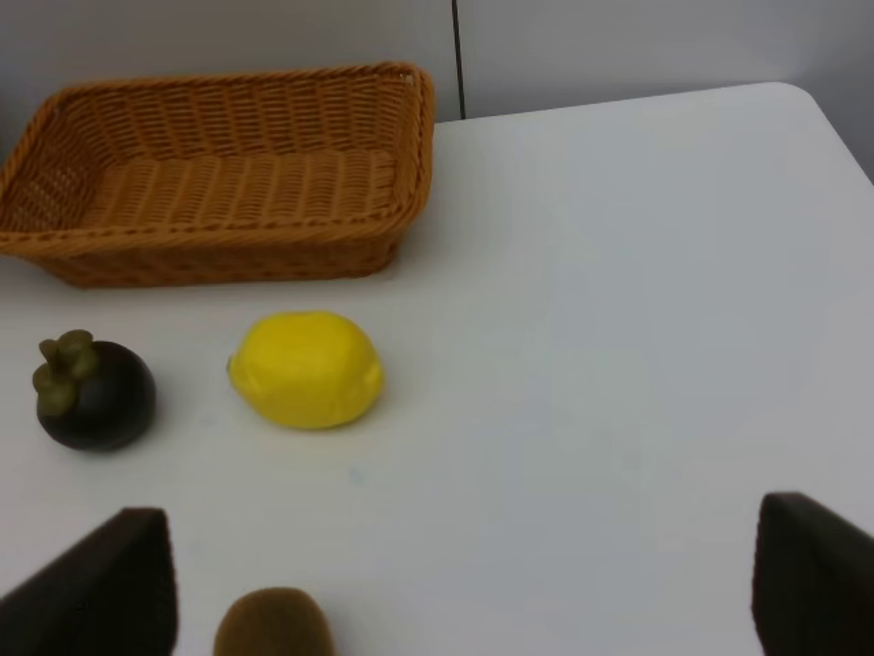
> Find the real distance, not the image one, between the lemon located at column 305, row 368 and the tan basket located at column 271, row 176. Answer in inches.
Around 9.8 in.
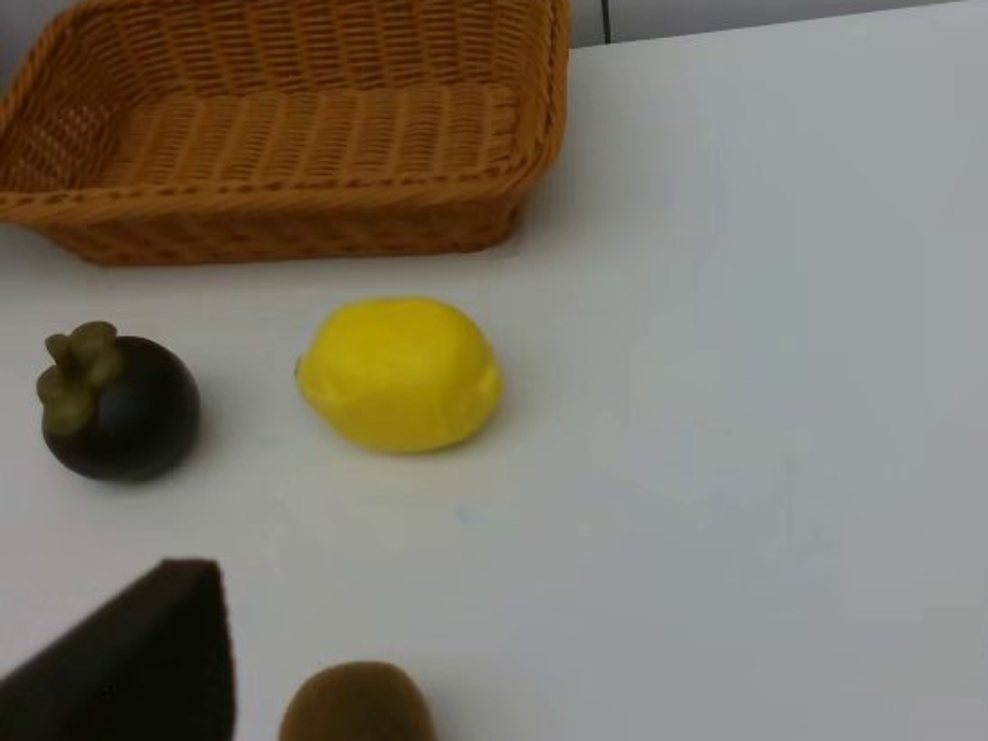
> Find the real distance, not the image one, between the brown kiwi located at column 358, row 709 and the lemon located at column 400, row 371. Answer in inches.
Around 5.4 in.
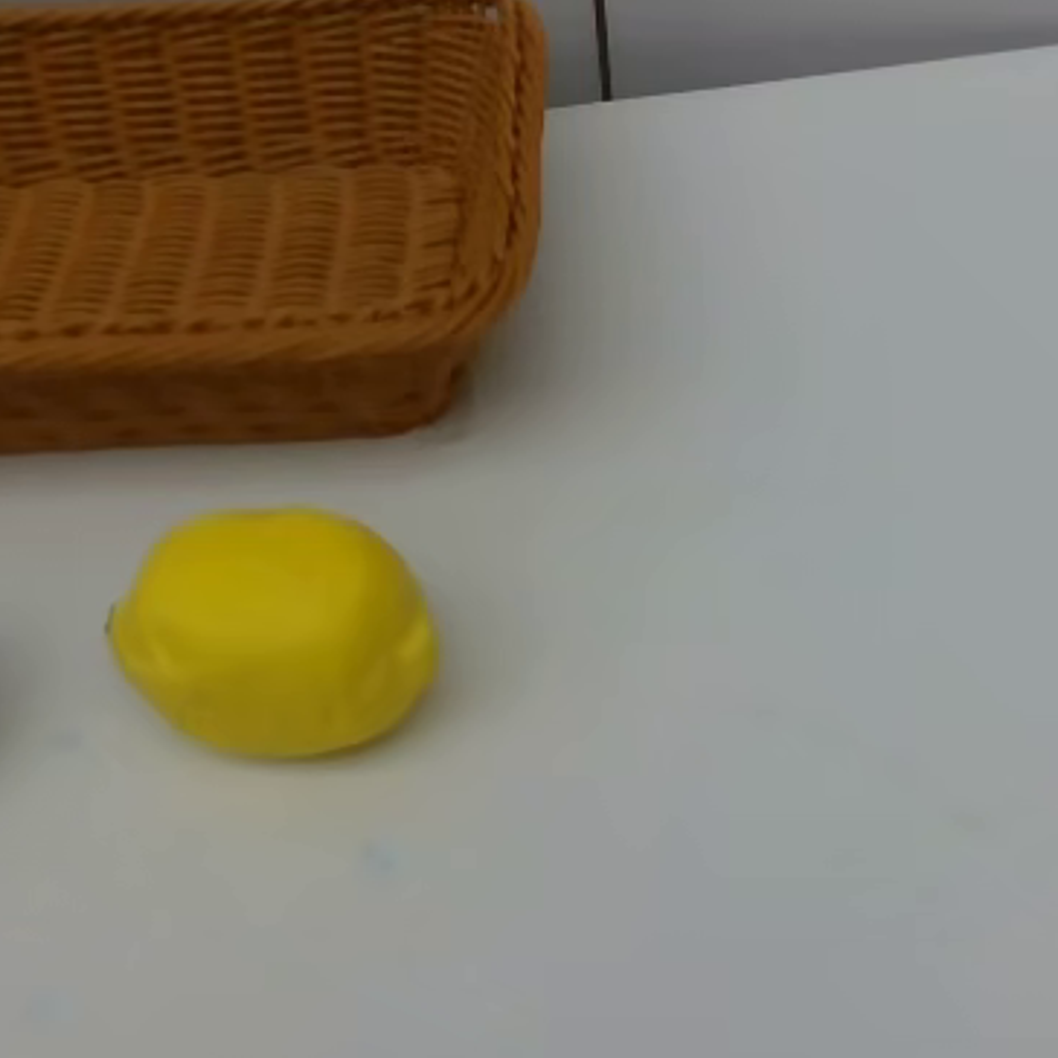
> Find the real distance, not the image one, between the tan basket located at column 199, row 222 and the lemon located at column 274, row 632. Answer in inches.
Around 9.8 in.
